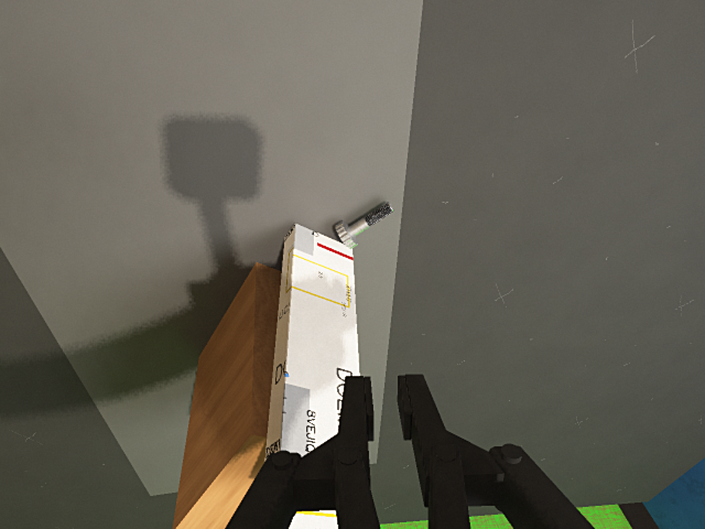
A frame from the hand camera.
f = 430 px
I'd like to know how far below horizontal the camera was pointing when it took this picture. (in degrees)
51
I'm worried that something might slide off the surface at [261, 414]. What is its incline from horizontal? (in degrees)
90
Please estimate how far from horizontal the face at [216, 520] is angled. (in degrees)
0
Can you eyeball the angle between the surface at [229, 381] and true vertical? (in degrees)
0
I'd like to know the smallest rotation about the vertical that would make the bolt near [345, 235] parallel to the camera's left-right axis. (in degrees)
33
